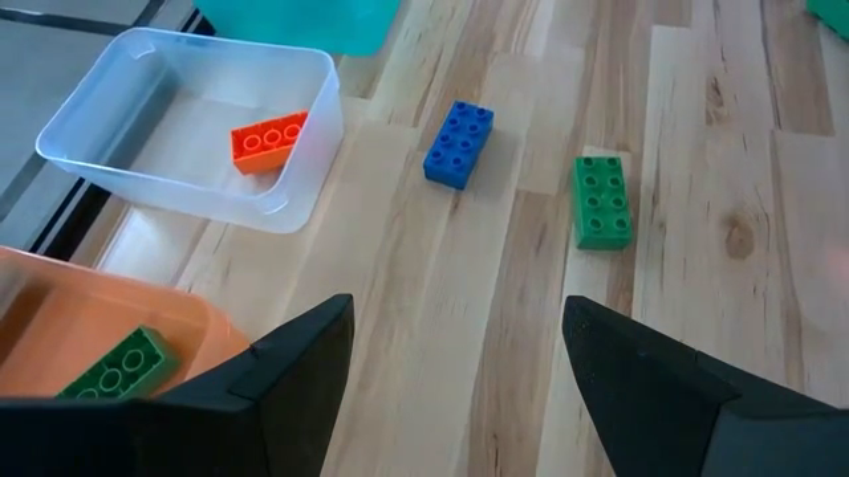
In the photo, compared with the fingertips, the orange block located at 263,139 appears higher.
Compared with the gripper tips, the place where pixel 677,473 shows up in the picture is lower.
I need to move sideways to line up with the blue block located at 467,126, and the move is 1.8 centimeters right.
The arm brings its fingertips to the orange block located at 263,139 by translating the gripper 13.9 centimeters left, 1.7 centimeters up and 24.3 centimeters forward.
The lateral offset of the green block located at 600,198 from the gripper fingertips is 10.4 centimeters right.
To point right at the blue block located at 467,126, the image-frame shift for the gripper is up.
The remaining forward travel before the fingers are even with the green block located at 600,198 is 18.2 centimeters.
